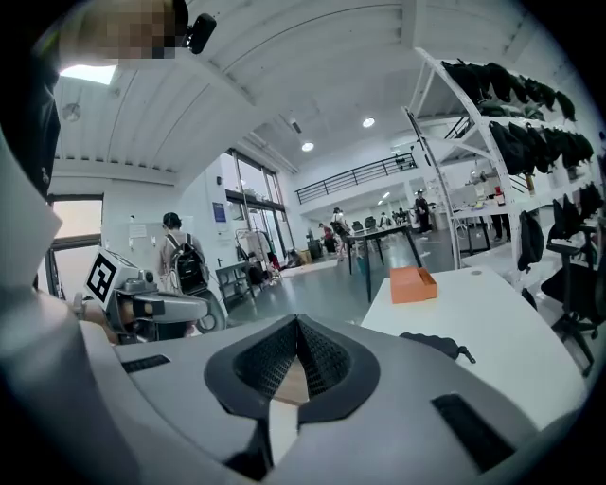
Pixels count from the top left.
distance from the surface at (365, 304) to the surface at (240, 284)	8.2 ft
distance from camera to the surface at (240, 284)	9.6 ft
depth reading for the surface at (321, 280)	9.4 ft
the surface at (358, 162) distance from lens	18.6 ft
